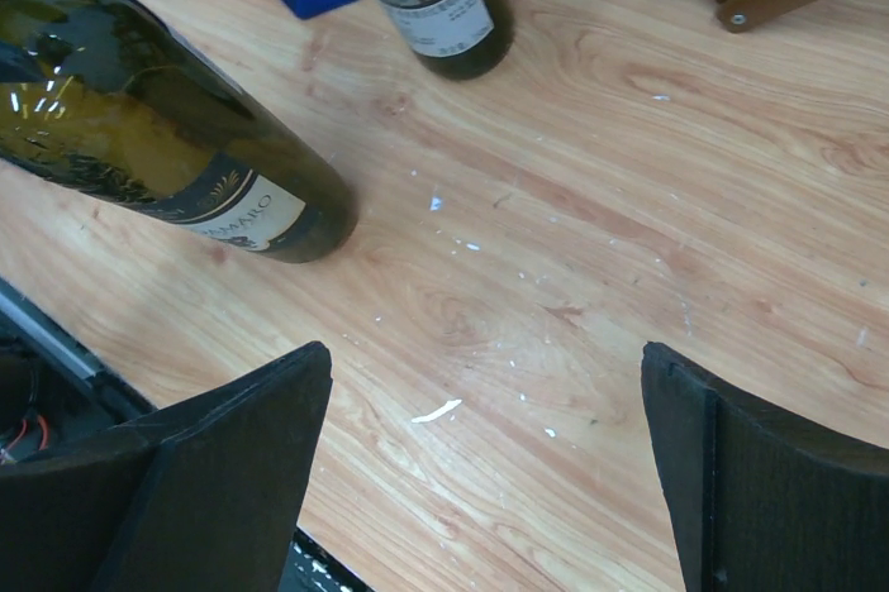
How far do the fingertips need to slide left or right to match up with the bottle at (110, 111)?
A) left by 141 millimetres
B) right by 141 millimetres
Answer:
A
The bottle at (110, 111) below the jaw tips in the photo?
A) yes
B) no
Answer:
B
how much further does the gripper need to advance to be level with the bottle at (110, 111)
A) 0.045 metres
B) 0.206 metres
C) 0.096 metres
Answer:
C
